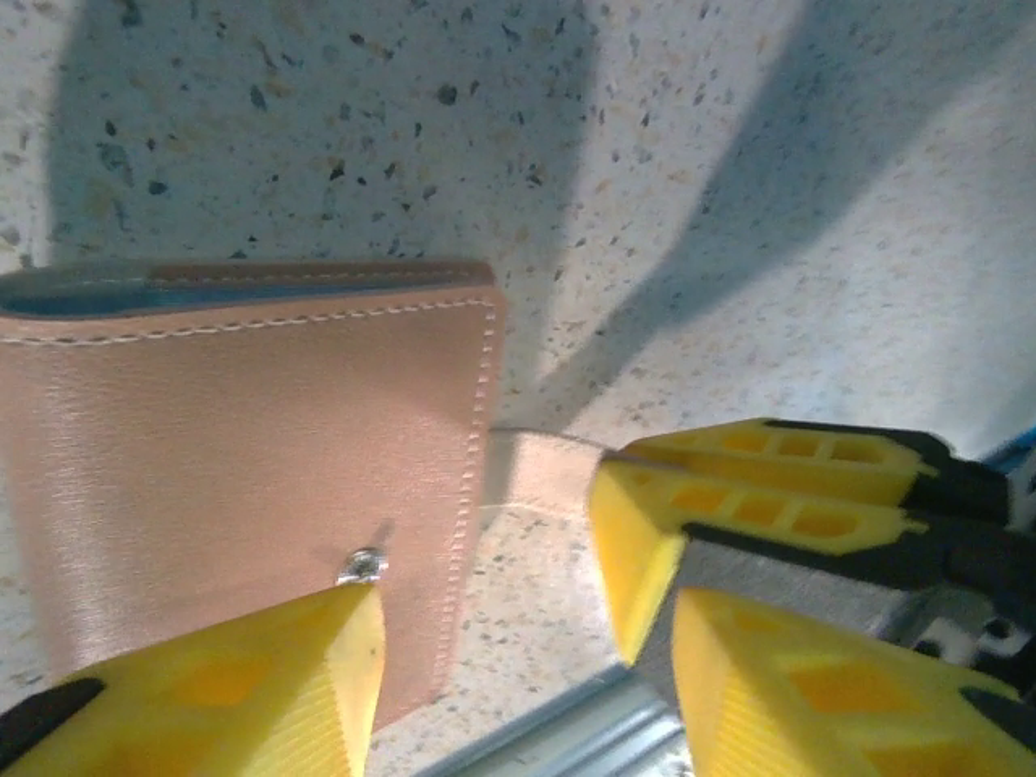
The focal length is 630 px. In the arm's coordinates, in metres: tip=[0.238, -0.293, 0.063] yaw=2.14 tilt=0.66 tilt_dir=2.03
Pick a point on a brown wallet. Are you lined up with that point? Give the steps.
Brown wallet: pixel (217, 429)
Where the gripper would land if lowered vertically: (401, 481)
Gap right in the image ≈ -0.028 m
Gap up in the image ≈ 0.024 m
Image right, in the arm's axes = (cos(yaw), sin(yaw)) = (cos(2.14), sin(2.14)) = (-0.539, 0.842)
Image up, in the arm's axes = (-sin(yaw), cos(yaw)) = (-0.842, -0.539)
Move = gap right × image right + gap up × image up = -0.028 × (-0.539, 0.842) + 0.024 × (-0.842, -0.539) = (-0.005, -0.037) m
New position = tip + move = (0.238, -0.293) + (-0.005, -0.037) = (0.233, -0.330) m
Distance to move = √((-0.005)² + (-0.037)²) = 0.037 m
Lined up (within 0.02 m)? 0.037 ≥ 0.02, so no
